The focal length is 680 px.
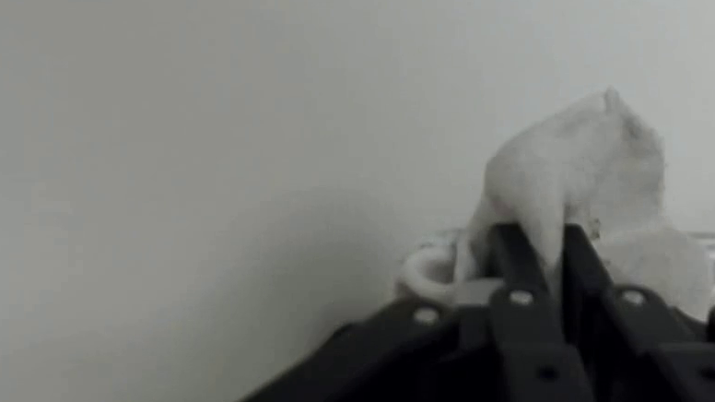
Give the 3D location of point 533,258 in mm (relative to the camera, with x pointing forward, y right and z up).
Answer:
(146, 39, -13)

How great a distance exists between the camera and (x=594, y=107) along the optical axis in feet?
0.53

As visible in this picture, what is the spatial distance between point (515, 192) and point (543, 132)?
17 millimetres

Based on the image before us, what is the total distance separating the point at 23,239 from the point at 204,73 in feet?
0.30

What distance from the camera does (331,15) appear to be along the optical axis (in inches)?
9.80

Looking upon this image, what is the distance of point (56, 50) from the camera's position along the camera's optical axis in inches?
9.48

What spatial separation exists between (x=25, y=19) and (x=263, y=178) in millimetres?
95

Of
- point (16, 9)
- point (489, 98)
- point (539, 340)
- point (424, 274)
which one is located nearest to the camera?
point (539, 340)

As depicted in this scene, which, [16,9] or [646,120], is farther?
[646,120]

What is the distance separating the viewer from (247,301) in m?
0.28

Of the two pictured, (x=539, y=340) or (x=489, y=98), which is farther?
(x=489, y=98)

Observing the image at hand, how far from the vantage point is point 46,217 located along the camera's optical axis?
0.26m

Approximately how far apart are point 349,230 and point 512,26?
10.3 cm

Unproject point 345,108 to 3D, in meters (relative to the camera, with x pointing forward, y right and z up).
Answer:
(0.260, -0.004, 0.036)

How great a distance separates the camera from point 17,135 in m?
0.25

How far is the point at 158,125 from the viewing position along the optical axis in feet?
0.83

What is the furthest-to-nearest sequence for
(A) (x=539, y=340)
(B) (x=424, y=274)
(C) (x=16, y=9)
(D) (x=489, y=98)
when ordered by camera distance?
(D) (x=489, y=98) > (C) (x=16, y=9) > (B) (x=424, y=274) > (A) (x=539, y=340)

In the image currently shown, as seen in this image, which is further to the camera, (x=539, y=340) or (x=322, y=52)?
(x=322, y=52)

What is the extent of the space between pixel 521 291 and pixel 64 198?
0.618ft

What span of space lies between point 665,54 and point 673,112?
0.03 metres

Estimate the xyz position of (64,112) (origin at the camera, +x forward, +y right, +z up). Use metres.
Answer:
(0.247, -0.103, 0.031)

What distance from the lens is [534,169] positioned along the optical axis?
0.16m

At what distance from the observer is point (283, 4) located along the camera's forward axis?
0.24 meters
